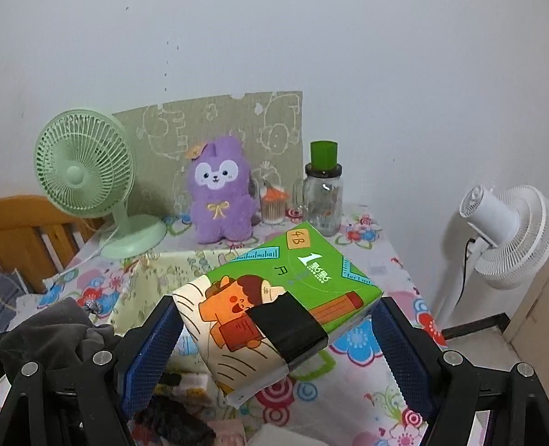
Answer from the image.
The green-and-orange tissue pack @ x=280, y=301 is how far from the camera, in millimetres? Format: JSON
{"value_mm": 100}
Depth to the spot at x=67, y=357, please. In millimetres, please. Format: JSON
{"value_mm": 89}
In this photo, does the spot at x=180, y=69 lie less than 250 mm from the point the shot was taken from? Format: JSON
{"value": false}
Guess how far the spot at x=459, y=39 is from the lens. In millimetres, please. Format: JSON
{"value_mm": 475}
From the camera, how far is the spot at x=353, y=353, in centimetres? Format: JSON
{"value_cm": 32.4}
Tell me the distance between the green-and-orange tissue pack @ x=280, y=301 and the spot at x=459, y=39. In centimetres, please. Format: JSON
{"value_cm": 77.2}
